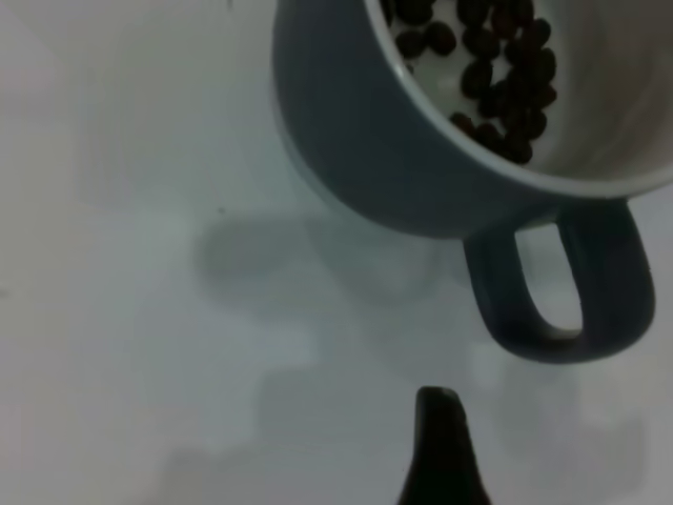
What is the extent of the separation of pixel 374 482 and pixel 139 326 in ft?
0.272

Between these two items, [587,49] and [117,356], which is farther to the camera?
[587,49]

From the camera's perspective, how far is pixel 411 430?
0.635 feet

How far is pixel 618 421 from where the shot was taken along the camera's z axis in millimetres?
207

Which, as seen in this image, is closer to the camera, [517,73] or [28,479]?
[28,479]

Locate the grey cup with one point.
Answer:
(369, 146)

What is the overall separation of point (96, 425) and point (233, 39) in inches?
4.41

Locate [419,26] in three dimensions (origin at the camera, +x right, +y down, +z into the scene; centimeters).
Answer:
(2.6, -6.9, 19.1)

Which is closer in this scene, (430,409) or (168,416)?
(430,409)

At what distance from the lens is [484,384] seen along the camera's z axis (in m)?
0.197

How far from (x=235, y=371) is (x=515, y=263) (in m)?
0.088

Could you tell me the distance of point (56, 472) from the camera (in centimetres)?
17.4

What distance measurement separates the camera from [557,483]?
0.204m

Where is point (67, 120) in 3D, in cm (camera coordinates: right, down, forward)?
(-6.9, -3.6, 17.0)

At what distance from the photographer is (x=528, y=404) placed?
200 millimetres

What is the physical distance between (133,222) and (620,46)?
14.9cm

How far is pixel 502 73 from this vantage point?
0.196 metres

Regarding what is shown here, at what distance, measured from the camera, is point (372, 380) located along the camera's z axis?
0.624 feet
